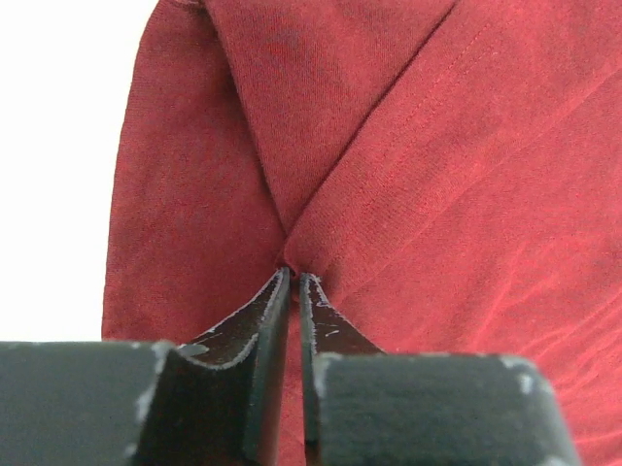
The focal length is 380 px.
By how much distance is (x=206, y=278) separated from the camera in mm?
146

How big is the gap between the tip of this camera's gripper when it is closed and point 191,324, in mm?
45

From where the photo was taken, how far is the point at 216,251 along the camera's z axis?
0.14 m

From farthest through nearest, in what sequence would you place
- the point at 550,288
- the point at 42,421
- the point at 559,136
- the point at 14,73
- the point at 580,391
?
the point at 580,391 → the point at 550,288 → the point at 559,136 → the point at 14,73 → the point at 42,421

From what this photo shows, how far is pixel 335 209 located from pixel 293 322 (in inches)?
2.12

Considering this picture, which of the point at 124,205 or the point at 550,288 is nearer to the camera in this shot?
the point at 124,205

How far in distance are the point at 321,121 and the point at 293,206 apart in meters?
0.03

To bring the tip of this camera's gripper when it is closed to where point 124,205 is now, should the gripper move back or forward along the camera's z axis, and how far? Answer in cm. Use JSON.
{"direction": "back", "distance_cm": 2.0}

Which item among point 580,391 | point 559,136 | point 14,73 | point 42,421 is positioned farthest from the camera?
point 580,391

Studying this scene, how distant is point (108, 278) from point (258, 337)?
0.08 metres

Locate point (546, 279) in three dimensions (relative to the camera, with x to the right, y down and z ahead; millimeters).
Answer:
(133, 25, 212)

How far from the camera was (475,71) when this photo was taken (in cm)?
14.5

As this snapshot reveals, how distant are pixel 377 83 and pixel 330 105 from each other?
0.02 m

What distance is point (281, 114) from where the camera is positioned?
0.434 feet

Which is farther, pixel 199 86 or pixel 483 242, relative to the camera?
pixel 483 242

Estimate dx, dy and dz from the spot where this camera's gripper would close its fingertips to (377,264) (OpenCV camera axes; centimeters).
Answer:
(3.3, -0.6, 0.3)

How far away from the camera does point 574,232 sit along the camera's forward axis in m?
0.20

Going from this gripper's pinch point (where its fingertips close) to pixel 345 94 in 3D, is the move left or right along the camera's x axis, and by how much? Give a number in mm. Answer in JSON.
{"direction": "right", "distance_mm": 19}

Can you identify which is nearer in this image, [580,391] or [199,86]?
[199,86]

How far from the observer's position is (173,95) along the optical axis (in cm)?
12.4

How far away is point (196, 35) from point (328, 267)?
9.2cm

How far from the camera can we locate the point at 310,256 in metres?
0.15

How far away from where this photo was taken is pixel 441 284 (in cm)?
18.5

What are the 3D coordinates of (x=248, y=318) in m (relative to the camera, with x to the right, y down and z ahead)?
(-0.015, 0.021, 0.095)

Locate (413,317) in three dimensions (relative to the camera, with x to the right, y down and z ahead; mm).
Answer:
(51, 40, 186)

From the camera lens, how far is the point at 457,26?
138 millimetres

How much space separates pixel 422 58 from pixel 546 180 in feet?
0.33
